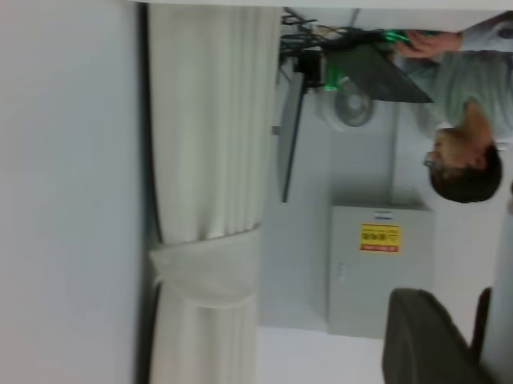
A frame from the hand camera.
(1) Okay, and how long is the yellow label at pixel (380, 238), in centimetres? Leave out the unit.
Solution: 24.1
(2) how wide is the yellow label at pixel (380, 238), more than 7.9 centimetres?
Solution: yes
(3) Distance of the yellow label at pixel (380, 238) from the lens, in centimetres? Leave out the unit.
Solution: 353.2
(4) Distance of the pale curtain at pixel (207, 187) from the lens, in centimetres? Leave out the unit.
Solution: 83.7
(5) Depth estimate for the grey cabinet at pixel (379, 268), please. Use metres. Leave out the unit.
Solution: 3.557
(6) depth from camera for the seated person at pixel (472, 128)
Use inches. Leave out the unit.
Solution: 83.9
